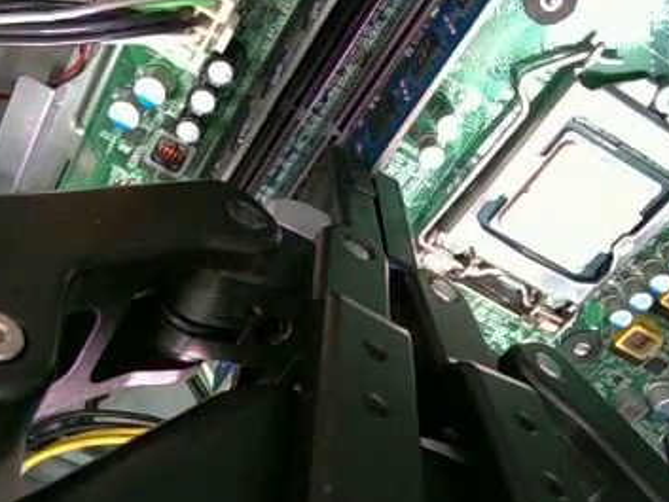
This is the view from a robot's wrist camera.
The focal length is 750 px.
**Question:** Taking depth into account, what's the distance between the surface at (x=480, y=209) and the processor socket seen at (x=582, y=197)? No need to be exact. Don't use digits.
**Answer:** twenty-six millimetres

**Question:** Depth comparison between the surface at (x=480, y=209) and the surface at (x=357, y=279): which is farther?
**Answer:** the surface at (x=480, y=209)

**Question:** How far away from the viewer does the processor socket seen at (x=582, y=197) sit? No need to be exact. Don't use digits.
**Answer:** one hundred ninety-four millimetres

**Question:** Judging by depth only, is the surface at (x=253, y=480) nearer to the viewer than the surface at (x=192, y=152)? Yes or no?
**Answer:** yes

**Question:** Give me the range from the camera to the surface at (x=410, y=156). No need to be exact. Don't use digits.
**Answer:** one hundred ninety-five millimetres

**Question:** Give the depth of the surface at (x=268, y=453) relative to the camera. No need to be exact. Don't use digits.
**Answer:** eighty-two millimetres

